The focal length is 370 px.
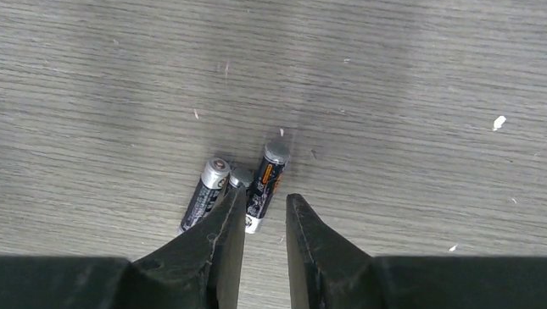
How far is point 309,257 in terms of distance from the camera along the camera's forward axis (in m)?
0.080

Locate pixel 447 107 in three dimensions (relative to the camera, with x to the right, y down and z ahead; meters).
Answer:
(0.064, -0.017, 0.135)

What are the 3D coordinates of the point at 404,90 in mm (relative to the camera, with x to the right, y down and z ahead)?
(48, -23, 133)

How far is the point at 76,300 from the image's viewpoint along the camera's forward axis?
3.1 cm

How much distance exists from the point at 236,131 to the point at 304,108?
0.029 m

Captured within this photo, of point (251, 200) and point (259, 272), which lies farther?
point (259, 272)

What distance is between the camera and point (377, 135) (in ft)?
0.468

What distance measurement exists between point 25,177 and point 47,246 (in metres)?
0.043

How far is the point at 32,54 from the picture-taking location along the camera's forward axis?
141mm

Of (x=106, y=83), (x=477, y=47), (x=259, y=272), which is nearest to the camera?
(x=477, y=47)

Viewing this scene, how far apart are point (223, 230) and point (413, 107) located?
84 millimetres

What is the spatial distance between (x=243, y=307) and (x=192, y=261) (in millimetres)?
137

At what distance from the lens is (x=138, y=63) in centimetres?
13.9

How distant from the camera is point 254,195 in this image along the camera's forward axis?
0.509 ft

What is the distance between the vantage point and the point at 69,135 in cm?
15.7

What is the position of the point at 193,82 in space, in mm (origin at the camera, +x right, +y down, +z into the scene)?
(-30, -27, 140)

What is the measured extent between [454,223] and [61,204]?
18.3 centimetres

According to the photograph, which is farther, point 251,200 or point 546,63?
point 251,200

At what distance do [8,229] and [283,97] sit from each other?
162 mm

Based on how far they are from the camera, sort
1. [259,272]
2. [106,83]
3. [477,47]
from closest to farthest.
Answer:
[477,47] < [106,83] < [259,272]

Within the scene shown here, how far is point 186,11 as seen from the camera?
12.8 cm

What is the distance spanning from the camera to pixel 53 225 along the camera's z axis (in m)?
0.184

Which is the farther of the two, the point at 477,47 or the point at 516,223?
the point at 516,223
